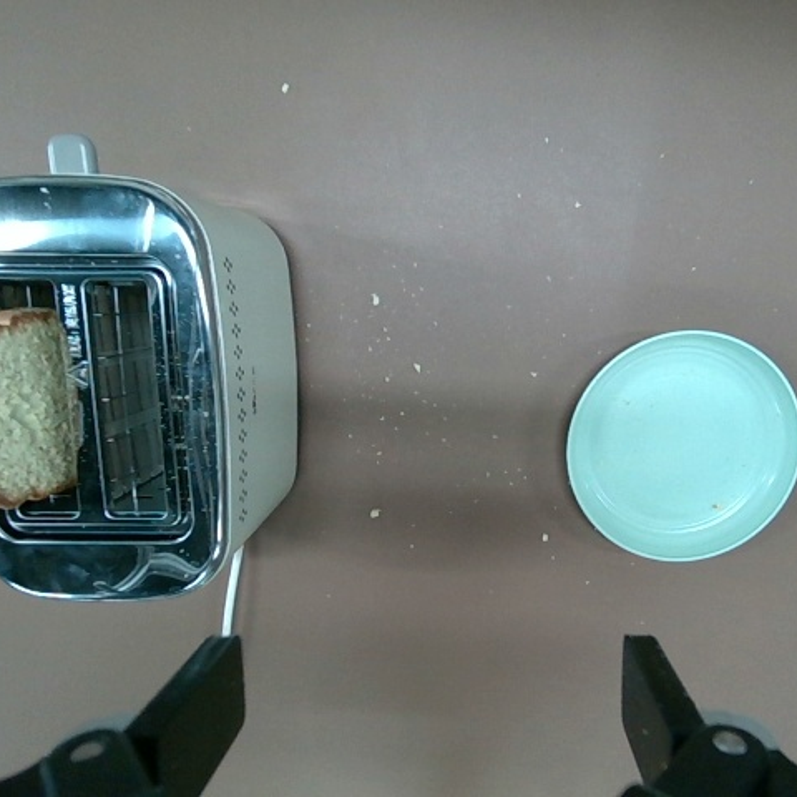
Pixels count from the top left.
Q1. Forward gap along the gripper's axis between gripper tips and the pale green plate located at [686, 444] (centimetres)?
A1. Roughly 38.7 cm ahead of the tips.

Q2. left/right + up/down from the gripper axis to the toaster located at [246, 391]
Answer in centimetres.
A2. It's 13.5 cm to the left and 5.0 cm up in the gripper's frame.

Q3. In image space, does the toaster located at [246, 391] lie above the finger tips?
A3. Yes.

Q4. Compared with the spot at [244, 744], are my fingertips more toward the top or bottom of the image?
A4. The fingertips are nearer the top of the image than the spot at [244, 744].

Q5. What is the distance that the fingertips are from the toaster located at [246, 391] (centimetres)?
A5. Looks like 28.7 cm.

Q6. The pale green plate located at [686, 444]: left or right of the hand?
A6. Hmm, right.

